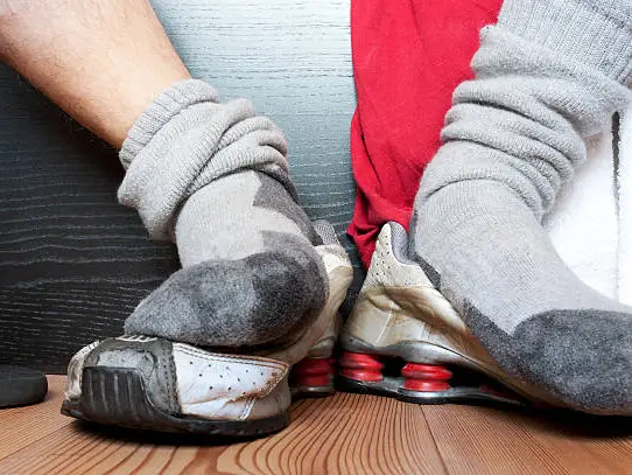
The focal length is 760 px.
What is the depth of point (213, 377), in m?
0.472
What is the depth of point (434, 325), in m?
0.704
